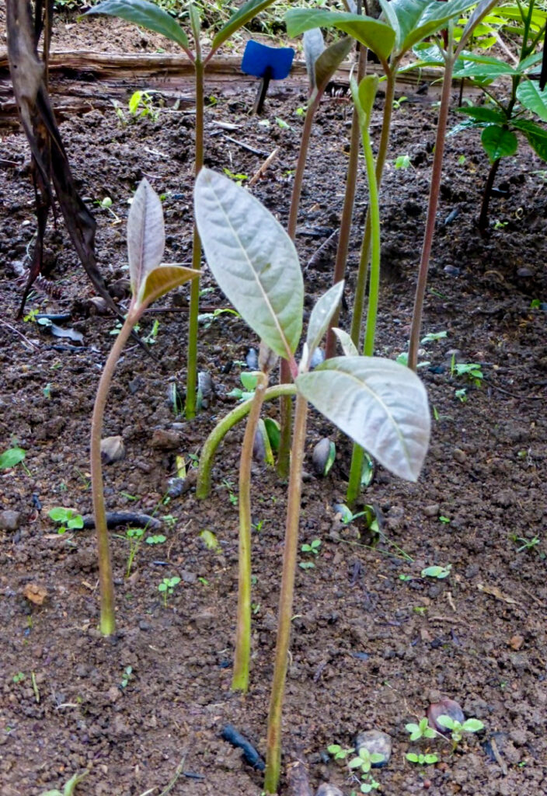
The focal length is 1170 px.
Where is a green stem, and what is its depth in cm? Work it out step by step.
Position in the image: (372, 299)
Edge pixels: (353, 503), (369, 134)
Size in pixels = √((369 - 353)² + (503 - 134)²) = 369 px
True size ≈ 22.5 cm
Depth = focal length · true size / size in pixels = 1170 · 22.5 / 369 = 71.3 cm
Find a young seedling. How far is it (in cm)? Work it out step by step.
Position in the image: (141, 297)
Edge pixels: (103, 634), (144, 179)
Size in pixels = √((144 - 103)² + (634 - 179)²) = 457 px
True size ≈ 25.3 cm
Depth = focal length · true size / size in pixels = 1170 · 25.3 / 457 = 64.8 cm
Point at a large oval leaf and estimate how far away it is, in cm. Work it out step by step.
Position in the image: (251, 260)
Edge pixels: (205, 169), (294, 350)
Size in pixels = √((294 - 205)² + (350 - 169)²) = 202 px
True size ≈ 9.4 cm
Depth = focal length · true size / size in pixels = 1170 · 9.4 / 202 = 54.4 cm
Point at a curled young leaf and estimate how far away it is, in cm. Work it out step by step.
Position in the image: (374, 407)
Edge pixels: (321, 364), (426, 451)
Size in pixels = √((426 - 321)² + (451 - 364)²) = 136 px
True size ≈ 5.6 cm
Depth = focal length · true size / size in pixels = 1170 · 5.6 / 136 = 48.2 cm
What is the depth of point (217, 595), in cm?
74.2
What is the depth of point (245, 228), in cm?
54.4
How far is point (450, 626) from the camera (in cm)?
73.5
